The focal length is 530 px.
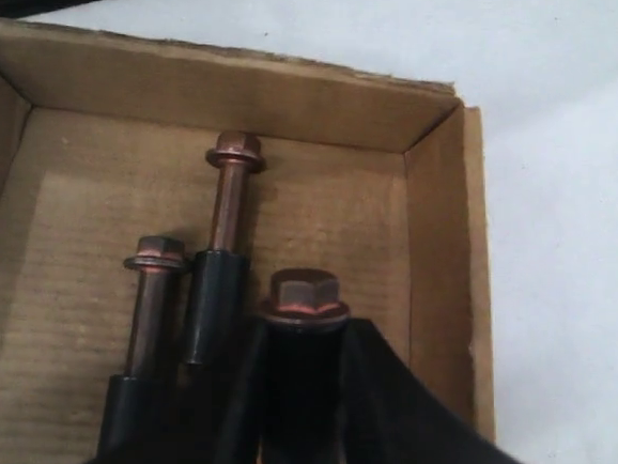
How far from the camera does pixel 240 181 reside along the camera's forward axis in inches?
6.68

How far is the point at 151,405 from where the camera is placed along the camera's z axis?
150 mm

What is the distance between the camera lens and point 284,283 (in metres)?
0.11

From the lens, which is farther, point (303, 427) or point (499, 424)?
point (499, 424)

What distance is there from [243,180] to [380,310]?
6.3 centimetres

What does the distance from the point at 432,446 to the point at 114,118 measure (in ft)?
0.50

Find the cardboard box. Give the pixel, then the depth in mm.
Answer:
[434,204], 171 mm

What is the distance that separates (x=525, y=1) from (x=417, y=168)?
0.10m

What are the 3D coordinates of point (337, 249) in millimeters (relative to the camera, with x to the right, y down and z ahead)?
(10, 6, 182)

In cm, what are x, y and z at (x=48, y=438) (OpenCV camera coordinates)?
(-7.6, 6.0, 15.5)

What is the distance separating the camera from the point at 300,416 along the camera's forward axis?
0.11m

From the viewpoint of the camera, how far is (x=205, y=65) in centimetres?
15.3

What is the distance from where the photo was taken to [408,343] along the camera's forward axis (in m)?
0.18

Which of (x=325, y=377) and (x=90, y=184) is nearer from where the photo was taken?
(x=325, y=377)

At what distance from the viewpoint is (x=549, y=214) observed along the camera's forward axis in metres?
0.20

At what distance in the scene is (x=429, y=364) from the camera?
0.17 m

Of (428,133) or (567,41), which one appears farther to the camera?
(567,41)

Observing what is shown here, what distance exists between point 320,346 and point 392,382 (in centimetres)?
2.1
